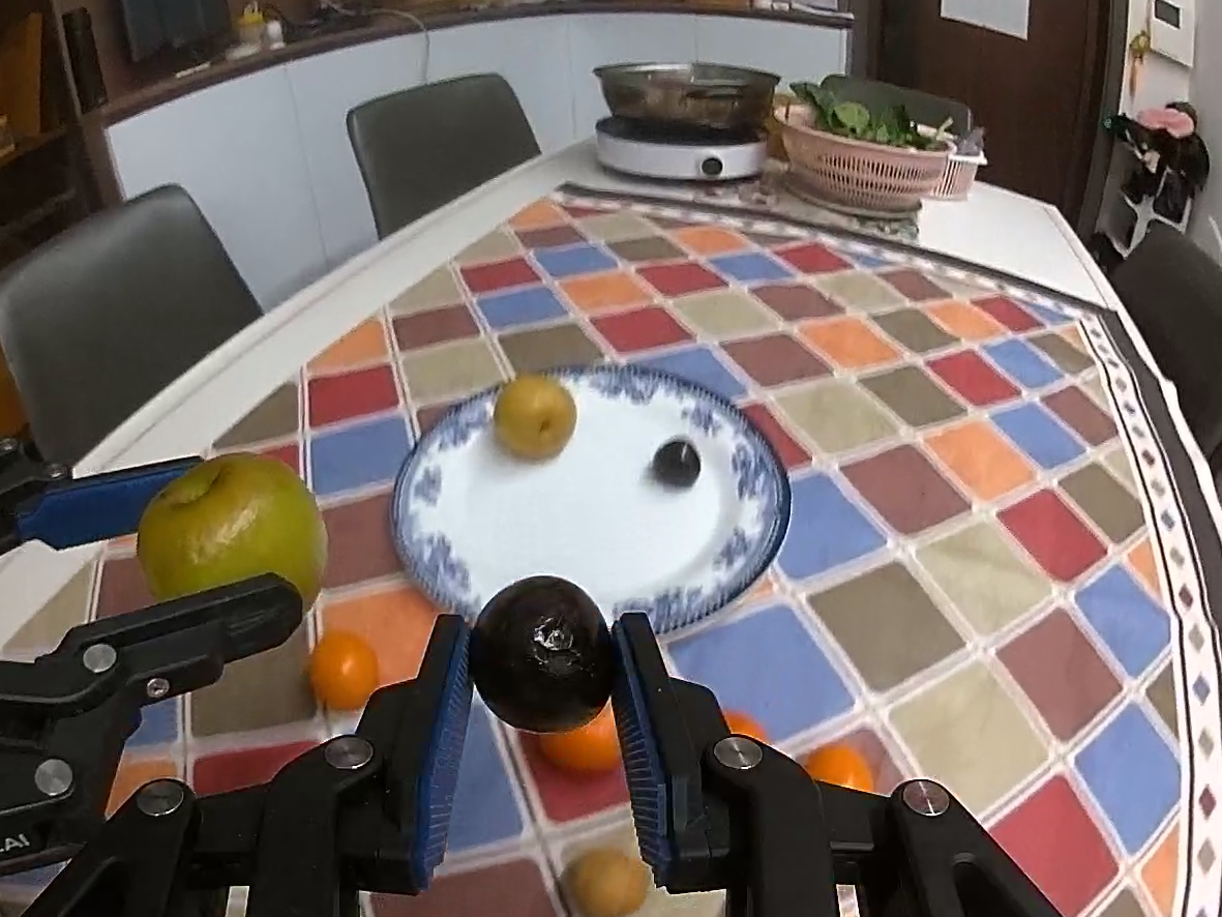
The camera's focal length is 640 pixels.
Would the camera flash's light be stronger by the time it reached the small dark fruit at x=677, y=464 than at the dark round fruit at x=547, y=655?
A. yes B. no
B. no
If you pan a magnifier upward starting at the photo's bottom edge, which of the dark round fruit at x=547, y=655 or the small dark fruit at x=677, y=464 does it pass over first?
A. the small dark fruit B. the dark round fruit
B. the dark round fruit
